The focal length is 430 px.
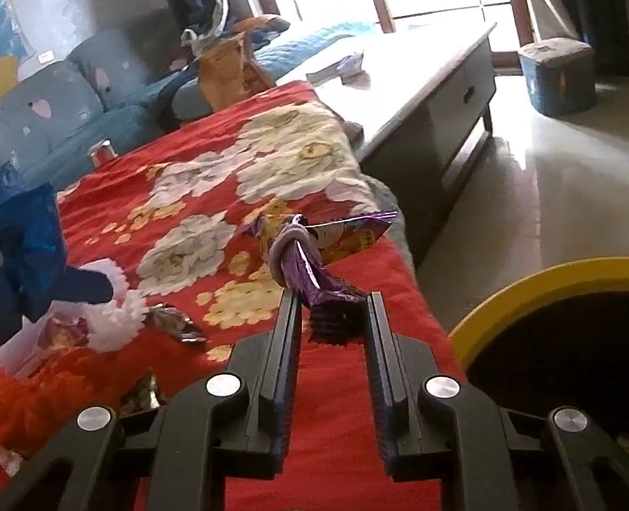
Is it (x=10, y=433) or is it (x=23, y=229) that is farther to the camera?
(x=10, y=433)

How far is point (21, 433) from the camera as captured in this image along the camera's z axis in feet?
0.783

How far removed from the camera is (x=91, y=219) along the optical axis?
0.566 metres

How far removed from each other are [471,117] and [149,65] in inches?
92.73

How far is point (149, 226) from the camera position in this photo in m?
0.462

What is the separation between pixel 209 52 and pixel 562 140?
1.217m

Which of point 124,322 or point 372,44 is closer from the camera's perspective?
point 124,322

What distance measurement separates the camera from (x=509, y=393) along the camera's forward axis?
0.316m

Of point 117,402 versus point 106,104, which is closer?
point 117,402

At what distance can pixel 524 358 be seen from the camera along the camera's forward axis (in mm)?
310

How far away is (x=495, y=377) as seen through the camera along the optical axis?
11.99 inches

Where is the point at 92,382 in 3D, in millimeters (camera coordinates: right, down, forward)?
(-147, 88, 247)

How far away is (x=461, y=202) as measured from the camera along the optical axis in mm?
1261

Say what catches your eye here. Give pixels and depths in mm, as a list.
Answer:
- blue stool (557, 78): 1304 mm
- purple snack wrapper (312, 261): 130 mm
- blue sofa (45, 112): 2184 mm
- low grey coffee table (433, 78): 996 mm
- yellow-rimmed trash bin (626, 285): 266 mm

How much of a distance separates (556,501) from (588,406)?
0.354 m

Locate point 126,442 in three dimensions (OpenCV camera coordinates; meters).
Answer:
(-0.035, 0.036, 0.069)

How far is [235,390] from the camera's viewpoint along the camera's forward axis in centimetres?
7.9

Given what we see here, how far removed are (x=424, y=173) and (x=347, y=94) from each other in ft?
0.974
